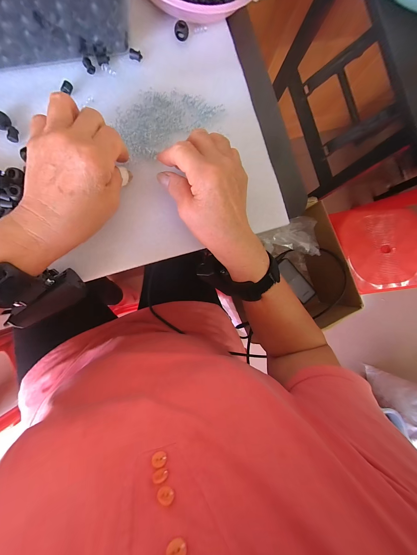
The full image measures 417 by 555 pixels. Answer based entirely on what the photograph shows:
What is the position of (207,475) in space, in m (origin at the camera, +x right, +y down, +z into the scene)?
(-0.001, 0.156, 0.168)

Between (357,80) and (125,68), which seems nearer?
(125,68)

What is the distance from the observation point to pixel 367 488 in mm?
151

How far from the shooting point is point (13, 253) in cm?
16.9

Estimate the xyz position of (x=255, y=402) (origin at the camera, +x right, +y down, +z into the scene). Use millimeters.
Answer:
(47, 126, 215)

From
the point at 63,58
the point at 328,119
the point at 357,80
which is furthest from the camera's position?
the point at 328,119

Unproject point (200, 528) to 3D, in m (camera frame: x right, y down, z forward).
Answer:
(-0.005, 0.169, 0.143)

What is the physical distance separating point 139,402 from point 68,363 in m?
0.232

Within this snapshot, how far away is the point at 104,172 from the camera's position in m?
0.183

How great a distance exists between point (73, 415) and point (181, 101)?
1.233 feet

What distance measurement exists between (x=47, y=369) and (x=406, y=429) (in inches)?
54.44

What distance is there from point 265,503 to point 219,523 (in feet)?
0.112

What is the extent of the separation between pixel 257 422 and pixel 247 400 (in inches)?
0.89

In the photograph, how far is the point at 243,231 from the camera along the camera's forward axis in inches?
8.83

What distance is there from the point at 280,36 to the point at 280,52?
0.030 m

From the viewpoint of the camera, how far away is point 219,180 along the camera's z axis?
19.1 cm

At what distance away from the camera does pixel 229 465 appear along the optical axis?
0.171m

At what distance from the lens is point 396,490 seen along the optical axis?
0.149m

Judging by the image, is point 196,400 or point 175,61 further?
point 175,61

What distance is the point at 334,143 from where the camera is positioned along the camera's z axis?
53.0cm

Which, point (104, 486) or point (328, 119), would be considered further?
point (328, 119)

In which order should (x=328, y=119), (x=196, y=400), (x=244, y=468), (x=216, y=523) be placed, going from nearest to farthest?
(x=216, y=523), (x=244, y=468), (x=196, y=400), (x=328, y=119)

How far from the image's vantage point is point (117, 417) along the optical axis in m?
0.207
